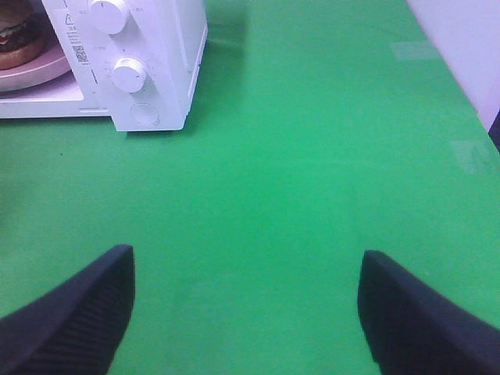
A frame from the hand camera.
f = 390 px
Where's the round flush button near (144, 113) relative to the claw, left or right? left
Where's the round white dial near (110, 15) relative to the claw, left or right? left
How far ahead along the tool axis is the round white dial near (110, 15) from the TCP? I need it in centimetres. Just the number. 32.8
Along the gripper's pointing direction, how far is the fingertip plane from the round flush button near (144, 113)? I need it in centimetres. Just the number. 40.2
